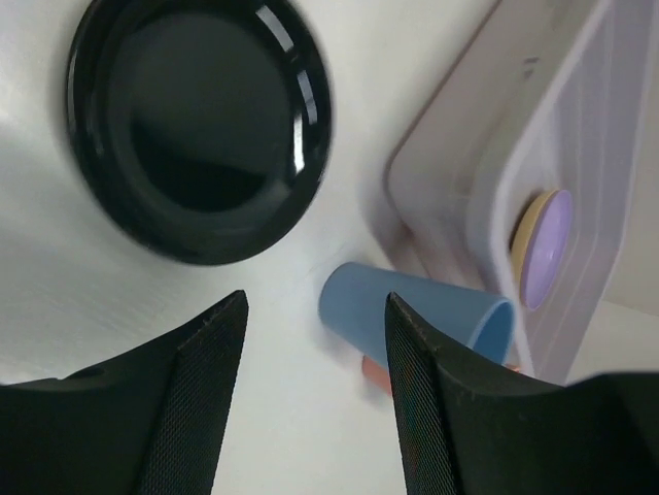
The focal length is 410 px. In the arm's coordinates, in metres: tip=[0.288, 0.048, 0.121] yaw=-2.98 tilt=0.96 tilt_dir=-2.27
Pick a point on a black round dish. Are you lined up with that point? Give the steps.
Black round dish: pixel (200, 119)
Going straight down, the gripper lands at: (184, 243)
Offset right in the image ≈ 0.018 m
Offset up in the image ≈ 0.062 m
Image right, in the arm's axes = (cos(yaw), sin(yaw)) = (cos(-2.98), sin(-2.98)) = (-0.987, -0.161)
Image up, in the arm's axes = (-sin(yaw), cos(yaw)) = (0.161, -0.987)
Move = offset right × image right + offset up × image up = 0.018 × (-0.987, -0.161) + 0.062 × (0.161, -0.987) = (-0.008, -0.064) m
Goal = tip + move = (0.288, 0.048) + (-0.008, -0.064) = (0.280, -0.016) m
Distance to move = √((-0.008)² + (-0.064)²) = 0.064 m
Lined up (within 0.02 m)? 0.064 ≥ 0.02, so no
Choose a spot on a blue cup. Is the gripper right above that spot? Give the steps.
Blue cup: pixel (477, 319)
Going straight down, the gripper lands at: (184, 243)
Offset right in the image ≈ 0.121 m
Offset up in the image ≈ -0.051 m
Image right, in the arm's axes = (cos(yaw), sin(yaw)) = (cos(-2.98), sin(-2.98)) = (-0.987, -0.161)
Image up, in the arm's axes = (-sin(yaw), cos(yaw)) = (0.161, -0.987)
Move = offset right × image right + offset up × image up = 0.121 × (-0.987, -0.161) + (-0.051) × (0.161, -0.987) = (-0.128, 0.031) m
Goal = tip + move = (0.288, 0.048) + (-0.128, 0.031) = (0.160, 0.079) m
Distance to move = √((-0.128)² + 0.031²) = 0.132 m
Lined up (within 0.02 m)? 0.132 ≥ 0.02, so no
